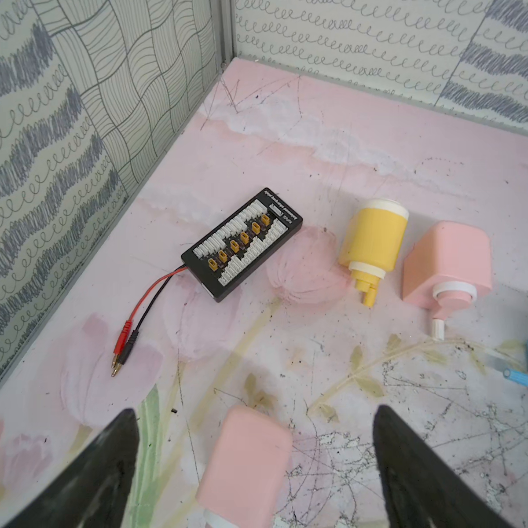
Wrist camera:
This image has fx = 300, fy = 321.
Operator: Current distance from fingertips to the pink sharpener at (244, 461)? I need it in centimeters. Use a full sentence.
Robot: The pink sharpener at (244, 461) lies roughly 13.8 cm from the fingertips.
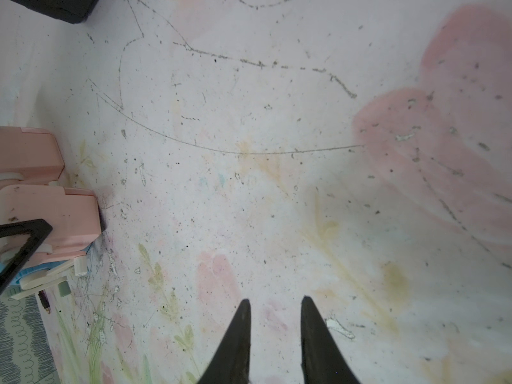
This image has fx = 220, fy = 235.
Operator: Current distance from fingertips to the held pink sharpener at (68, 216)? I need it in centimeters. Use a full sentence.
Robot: The held pink sharpener at (68, 216) lies roughly 28.5 cm from the fingertips.
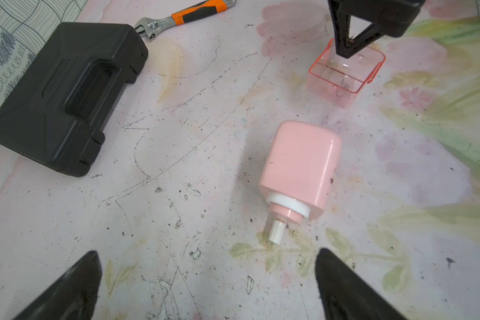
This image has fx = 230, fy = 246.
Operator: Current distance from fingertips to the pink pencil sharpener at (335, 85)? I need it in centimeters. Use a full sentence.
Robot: The pink pencil sharpener at (335, 85) lies roughly 26.9 cm from the fingertips.
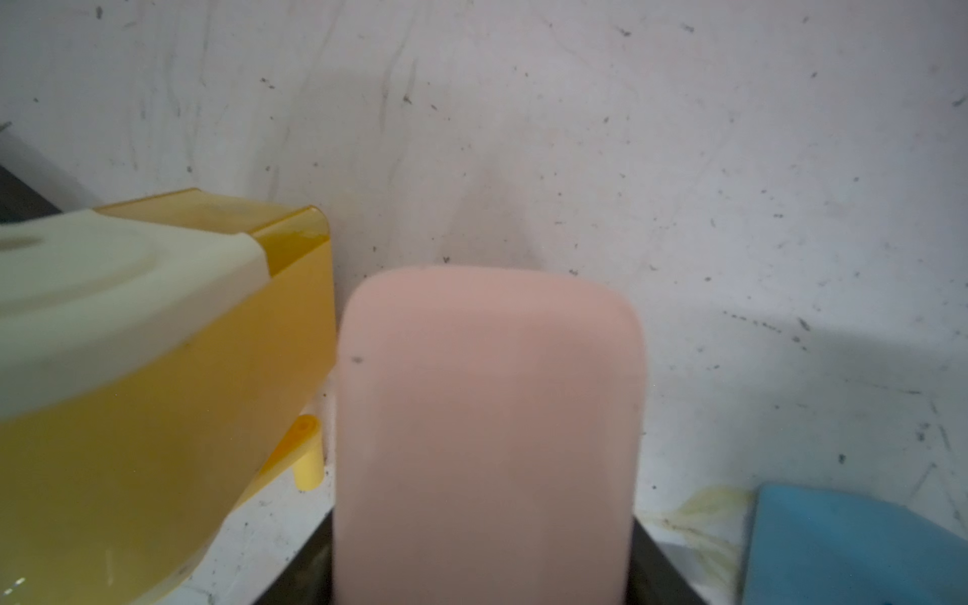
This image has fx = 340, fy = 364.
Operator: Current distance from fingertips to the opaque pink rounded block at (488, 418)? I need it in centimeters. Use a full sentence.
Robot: The opaque pink rounded block at (488, 418) lies roughly 5.4 cm from the fingertips.
